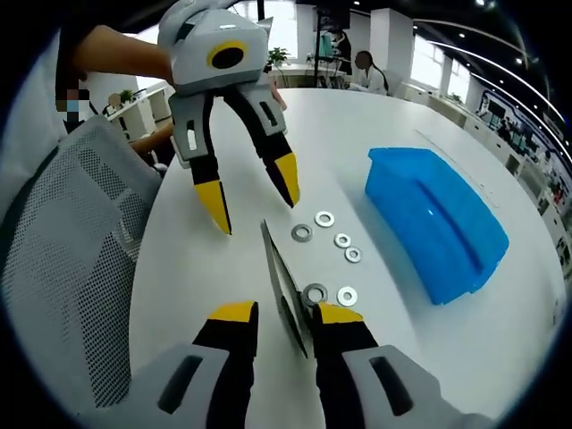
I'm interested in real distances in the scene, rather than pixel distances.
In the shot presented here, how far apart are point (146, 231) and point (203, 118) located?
0.457 feet

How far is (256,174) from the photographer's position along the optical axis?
0.754 feet

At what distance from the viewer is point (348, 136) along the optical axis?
1.020 ft

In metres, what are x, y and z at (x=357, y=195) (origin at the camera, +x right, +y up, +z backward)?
(0.079, 0.027, -0.204)

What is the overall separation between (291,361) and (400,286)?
0.10 metres

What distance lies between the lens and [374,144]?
11.61 inches

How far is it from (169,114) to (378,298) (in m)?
4.45

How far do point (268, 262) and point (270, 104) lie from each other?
0.454 feet

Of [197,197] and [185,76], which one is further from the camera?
[197,197]

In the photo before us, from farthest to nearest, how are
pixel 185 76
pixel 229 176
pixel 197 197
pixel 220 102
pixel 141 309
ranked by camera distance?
pixel 220 102, pixel 229 176, pixel 197 197, pixel 141 309, pixel 185 76

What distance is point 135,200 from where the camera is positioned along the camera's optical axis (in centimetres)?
20.5

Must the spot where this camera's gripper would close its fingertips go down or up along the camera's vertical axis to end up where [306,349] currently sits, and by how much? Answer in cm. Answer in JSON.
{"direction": "down", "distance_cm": 2.6}

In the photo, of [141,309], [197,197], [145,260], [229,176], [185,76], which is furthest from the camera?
[229,176]

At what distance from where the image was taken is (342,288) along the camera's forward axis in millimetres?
134

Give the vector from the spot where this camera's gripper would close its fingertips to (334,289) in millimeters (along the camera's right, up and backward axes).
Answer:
(32, 8, -10)

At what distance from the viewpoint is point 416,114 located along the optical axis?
20.49 inches

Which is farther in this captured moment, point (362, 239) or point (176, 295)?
point (362, 239)

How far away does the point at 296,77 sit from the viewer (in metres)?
1.83

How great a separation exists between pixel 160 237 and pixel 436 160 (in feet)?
1.14

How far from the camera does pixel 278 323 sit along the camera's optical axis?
0.12 meters

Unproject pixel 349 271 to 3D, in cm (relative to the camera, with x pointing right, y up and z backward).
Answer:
(5.0, -4.3, -14.4)

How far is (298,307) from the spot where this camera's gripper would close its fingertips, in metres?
0.005

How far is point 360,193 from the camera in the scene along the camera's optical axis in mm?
206

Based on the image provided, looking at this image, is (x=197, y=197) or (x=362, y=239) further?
(x=197, y=197)

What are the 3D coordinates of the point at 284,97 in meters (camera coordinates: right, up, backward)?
(-0.008, 0.383, -0.511)

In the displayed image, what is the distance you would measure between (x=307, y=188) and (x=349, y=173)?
65 mm

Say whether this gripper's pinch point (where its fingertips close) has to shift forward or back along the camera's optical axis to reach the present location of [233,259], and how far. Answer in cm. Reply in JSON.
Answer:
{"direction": "forward", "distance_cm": 2.7}
